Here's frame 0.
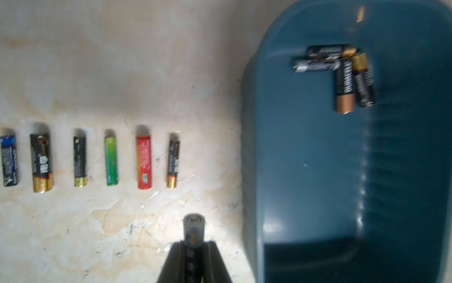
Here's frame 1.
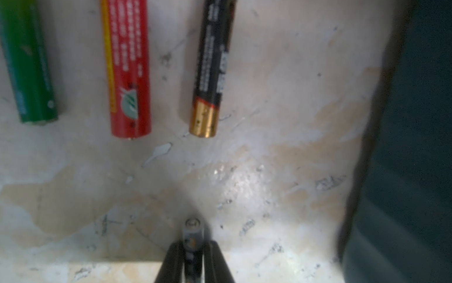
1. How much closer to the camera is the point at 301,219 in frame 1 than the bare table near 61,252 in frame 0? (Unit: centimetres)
6.9cm
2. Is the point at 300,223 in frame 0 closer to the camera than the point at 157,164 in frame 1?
no
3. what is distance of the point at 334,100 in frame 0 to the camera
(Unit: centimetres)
22.1cm
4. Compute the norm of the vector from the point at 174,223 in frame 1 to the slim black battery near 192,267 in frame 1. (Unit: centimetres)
1.9cm
